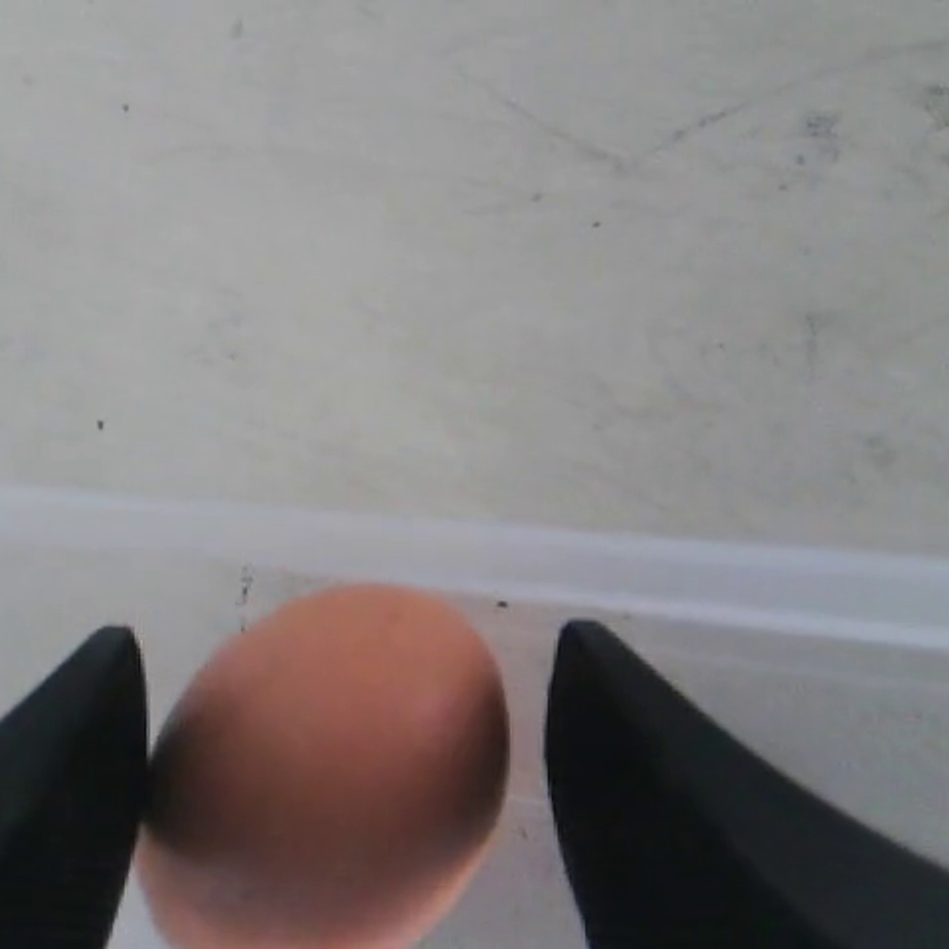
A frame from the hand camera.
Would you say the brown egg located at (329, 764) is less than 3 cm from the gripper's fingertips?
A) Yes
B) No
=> A
